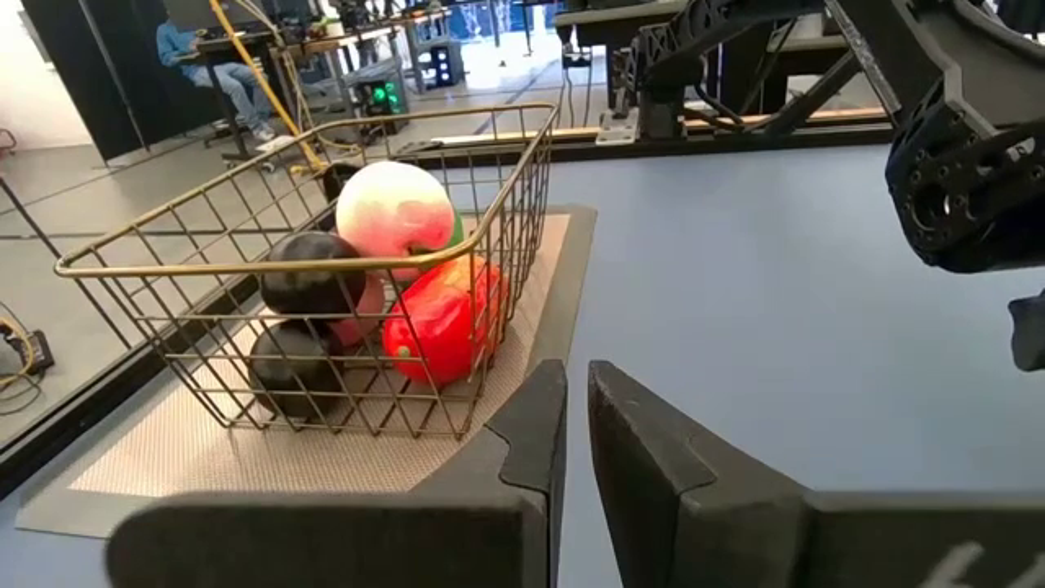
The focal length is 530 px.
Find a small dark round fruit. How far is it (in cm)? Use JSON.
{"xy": [288, 340], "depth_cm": 31.9}
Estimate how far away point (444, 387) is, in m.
0.342
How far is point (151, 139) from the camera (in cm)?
488.1
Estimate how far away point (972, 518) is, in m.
0.034
